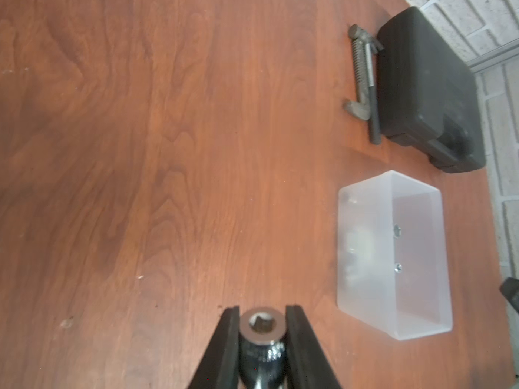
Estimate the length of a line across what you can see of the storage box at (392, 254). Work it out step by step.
True span ≈ 12.7 cm
Opposite edges: (338, 260), (446, 250)
Span in pixels = √((446 - 338)² + (260 - 250)²) = 108 px
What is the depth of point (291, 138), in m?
0.28
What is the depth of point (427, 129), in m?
0.35
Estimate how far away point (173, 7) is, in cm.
22.6
